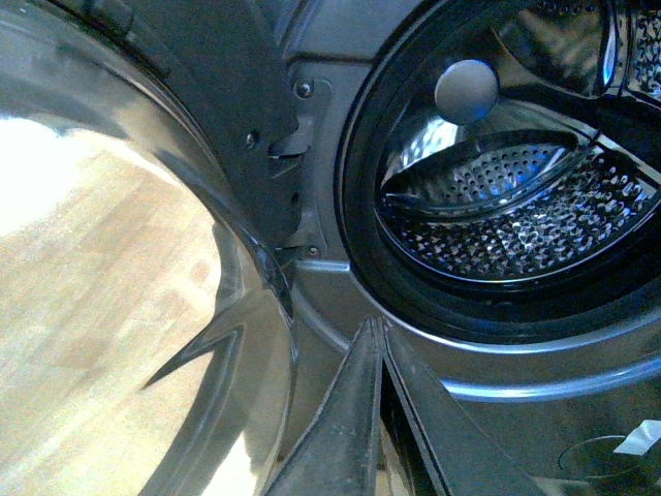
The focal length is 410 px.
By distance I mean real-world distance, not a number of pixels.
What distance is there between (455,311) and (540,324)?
0.094m

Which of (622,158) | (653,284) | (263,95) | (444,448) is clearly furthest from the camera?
(622,158)

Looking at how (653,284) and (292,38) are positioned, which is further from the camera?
(653,284)

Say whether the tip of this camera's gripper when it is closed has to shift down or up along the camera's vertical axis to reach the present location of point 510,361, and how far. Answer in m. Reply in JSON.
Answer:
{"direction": "down", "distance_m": 0.099}

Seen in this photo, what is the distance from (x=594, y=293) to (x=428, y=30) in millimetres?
337

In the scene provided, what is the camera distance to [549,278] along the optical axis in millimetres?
495

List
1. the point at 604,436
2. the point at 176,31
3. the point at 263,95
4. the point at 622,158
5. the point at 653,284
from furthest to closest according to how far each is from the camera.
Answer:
the point at 622,158 → the point at 604,436 → the point at 653,284 → the point at 263,95 → the point at 176,31

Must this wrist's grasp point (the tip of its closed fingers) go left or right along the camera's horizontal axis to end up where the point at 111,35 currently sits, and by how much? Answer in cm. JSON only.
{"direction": "left", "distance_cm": 9.4}

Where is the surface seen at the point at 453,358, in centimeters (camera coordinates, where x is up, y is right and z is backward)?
(-11.5, 13.7, -45.5)

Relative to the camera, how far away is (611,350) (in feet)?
1.431

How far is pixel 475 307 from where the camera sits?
1.533 ft

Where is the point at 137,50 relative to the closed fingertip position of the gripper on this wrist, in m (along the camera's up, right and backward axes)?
(0.100, -0.087, -0.062)

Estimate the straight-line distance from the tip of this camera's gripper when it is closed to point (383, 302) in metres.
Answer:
0.327

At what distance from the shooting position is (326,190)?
352 millimetres

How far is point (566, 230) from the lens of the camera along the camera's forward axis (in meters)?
0.637

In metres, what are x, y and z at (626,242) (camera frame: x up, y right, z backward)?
(0.013, 0.326, -0.449)

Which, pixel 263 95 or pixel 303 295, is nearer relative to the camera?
pixel 263 95

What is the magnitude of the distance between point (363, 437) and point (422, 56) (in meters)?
0.285

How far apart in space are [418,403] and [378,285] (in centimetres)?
34.4

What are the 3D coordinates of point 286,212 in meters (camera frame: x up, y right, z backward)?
(0.031, -0.033, -0.311)

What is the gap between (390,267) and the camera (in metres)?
0.405

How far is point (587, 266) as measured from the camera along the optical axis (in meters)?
0.476

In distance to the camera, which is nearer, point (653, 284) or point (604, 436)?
point (653, 284)

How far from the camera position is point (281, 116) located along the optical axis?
269mm

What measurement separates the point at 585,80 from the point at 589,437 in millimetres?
564

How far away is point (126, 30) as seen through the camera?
158mm
